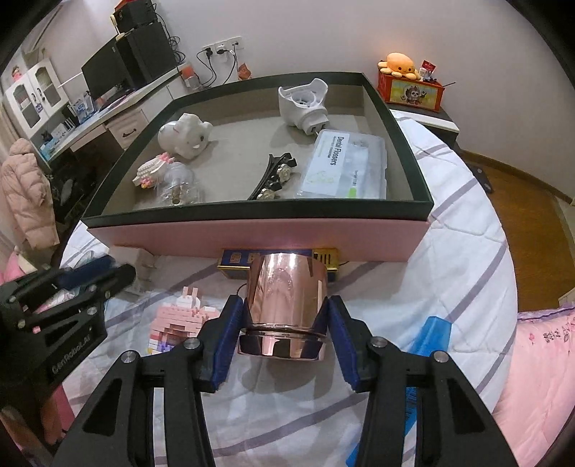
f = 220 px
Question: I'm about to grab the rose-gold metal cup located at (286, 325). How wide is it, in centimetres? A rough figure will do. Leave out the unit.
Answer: 4

